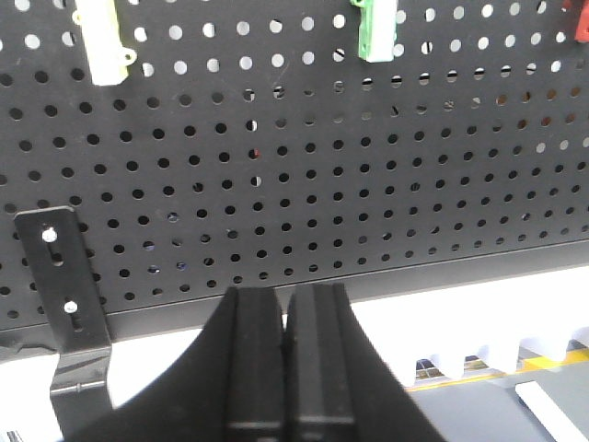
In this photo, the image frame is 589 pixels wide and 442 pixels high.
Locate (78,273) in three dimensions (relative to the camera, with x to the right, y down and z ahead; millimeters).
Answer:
(-117, 42, 258)

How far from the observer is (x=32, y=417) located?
10.09 inches

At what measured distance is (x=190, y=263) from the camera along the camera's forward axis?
0.896ft

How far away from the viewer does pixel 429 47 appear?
24.8 centimetres

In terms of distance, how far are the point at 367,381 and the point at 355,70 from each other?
19.5 centimetres

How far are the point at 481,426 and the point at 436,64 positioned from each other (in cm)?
127.2

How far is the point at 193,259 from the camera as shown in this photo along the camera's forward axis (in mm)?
272

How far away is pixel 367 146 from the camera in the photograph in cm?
26.3

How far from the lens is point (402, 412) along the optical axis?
7.1 centimetres

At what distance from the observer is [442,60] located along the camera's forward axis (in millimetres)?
250

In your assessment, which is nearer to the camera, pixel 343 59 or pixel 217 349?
pixel 217 349

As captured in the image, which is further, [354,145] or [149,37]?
[354,145]

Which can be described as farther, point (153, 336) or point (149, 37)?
point (153, 336)

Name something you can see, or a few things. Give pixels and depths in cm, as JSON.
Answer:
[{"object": "black bracket", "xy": [64, 295], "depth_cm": 26.3}]

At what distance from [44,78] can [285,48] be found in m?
0.12

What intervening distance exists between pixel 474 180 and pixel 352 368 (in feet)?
0.77

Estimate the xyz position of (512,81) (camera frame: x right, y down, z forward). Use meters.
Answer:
(0.130, -0.068, 0.263)

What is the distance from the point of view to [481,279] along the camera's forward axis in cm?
32.0
